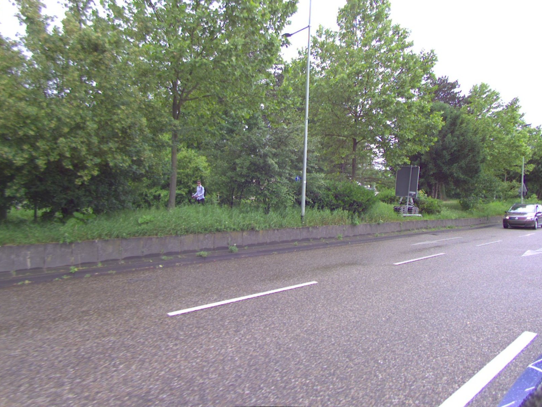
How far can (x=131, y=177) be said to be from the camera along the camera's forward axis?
9.56 metres

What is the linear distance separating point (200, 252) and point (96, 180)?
306 cm

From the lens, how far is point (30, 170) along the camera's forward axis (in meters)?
7.09

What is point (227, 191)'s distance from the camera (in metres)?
12.8

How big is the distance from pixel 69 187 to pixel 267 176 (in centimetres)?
604

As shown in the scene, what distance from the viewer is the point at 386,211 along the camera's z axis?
51.4 feet

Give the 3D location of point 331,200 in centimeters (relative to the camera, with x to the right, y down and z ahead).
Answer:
(254, -11, 1416)

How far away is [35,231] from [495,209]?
3017 cm

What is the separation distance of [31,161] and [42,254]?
1804mm

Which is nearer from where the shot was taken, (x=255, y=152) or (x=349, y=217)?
(x=255, y=152)

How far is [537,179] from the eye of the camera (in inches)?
1713

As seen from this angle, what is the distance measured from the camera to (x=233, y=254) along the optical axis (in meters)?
9.37

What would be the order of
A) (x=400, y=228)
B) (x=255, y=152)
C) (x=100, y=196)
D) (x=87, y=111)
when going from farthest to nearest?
(x=400, y=228) → (x=255, y=152) → (x=100, y=196) → (x=87, y=111)

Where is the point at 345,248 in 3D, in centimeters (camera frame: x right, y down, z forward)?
(250, 143, 1131)

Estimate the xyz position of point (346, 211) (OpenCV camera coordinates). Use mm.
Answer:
(3051, 301, 13630)

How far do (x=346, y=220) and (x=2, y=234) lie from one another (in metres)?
11.0

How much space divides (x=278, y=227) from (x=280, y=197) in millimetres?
1458

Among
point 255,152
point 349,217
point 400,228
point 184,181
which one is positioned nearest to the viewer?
point 255,152

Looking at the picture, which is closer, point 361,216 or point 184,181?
point 361,216

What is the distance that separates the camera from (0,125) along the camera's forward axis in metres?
6.21

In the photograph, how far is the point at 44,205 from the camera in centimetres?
788

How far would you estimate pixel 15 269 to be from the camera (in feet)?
21.4

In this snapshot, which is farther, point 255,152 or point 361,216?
point 361,216
